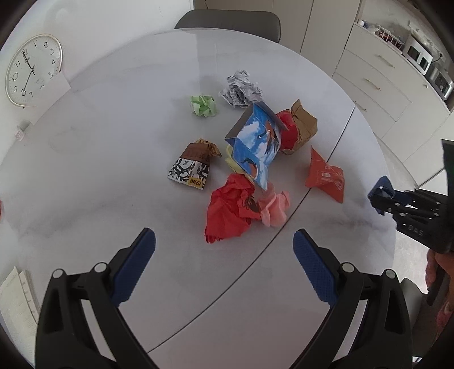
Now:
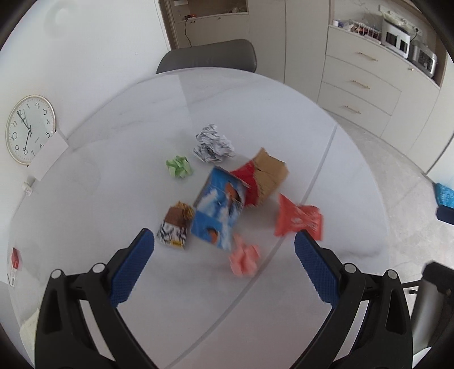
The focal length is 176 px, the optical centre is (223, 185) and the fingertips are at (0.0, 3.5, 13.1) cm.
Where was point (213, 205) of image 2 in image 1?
[254, 137]
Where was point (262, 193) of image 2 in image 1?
[301, 139]
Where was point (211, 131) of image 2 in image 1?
[244, 76]
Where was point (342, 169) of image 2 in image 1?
[359, 145]
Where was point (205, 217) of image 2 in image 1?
[244, 147]
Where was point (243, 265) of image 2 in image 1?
[271, 214]
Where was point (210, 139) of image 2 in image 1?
[242, 83]
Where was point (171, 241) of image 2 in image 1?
[189, 178]
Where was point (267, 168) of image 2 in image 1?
[303, 119]
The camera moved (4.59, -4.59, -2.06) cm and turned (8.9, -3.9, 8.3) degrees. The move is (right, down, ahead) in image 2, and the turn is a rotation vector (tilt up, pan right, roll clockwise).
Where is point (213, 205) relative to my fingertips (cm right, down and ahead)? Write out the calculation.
Same point in image 1: (254, 137)
Lens distortion: small
Without the rotation = (254, 137) rotated by (-8.9, 3.9, -8.3) degrees = (260, 160)
Parallax in x = 260 - 213 = 47 px
Pixels from centre = 260 - 223 = 37 px
Depth = (focal length × move right - pixels from centre × move ahead) / parallax = (176 × 4.59 - 37 × (-2.06)) / 47 = (807.84 - (-76.22)) / 47 = 884.06 / 47 = 18.8 cm
Right of the camera = (x - centre x) × depth / focal length = (213 - 223) × 18.8 / 176 = -1.1 cm
Down from the camera = (y - centre y) × depth / focal length = (205 - 185) × 18.8 / 176 = 2.1 cm
Offset = (right, down, depth) - fingertips = (-1.1, 2.1, 18.8) - (0.0, 3.5, 13.1) = (-1.1, -1.4, 5.7) cm
Would closing now pinch that exact spot? no
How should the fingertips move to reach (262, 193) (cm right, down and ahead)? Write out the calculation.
Same point in image 1: (301, 139)
Lens distortion: too large to triangulate
Depth ≈ 19.4 cm
Right of the camera = (x - centre x) × depth / focal length = (262 - 223) × 19.4 / 176 = 4.3 cm
Down from the camera = (y - centre y) × depth / focal length = (193 - 185) × 19.4 / 176 = 0.9 cm
Offset = (right, down, depth) - fingertips = (4.3, 0.9, 19.4) - (0.0, 3.5, 13.1) = (4.3, -2.6, 6.3) cm
Would closing now pinch that exact spot? no
